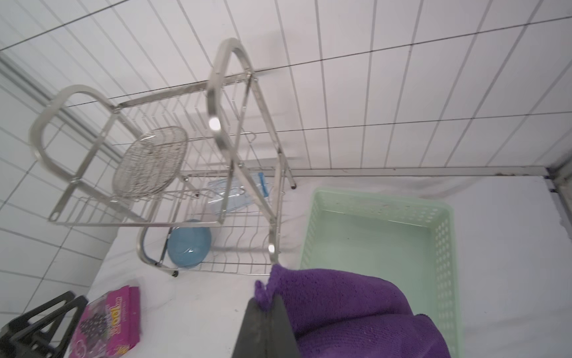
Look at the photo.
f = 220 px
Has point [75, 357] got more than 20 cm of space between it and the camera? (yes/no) yes
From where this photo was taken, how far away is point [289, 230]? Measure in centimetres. The depth is 57.5 cm.
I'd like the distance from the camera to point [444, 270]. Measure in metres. Roughly 0.417 m from the viewpoint.
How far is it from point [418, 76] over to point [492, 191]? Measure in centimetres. My estimate is 30.7 cm.
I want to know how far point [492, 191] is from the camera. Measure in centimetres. Somewhere near 51.6 cm.
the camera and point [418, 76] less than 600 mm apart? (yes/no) yes
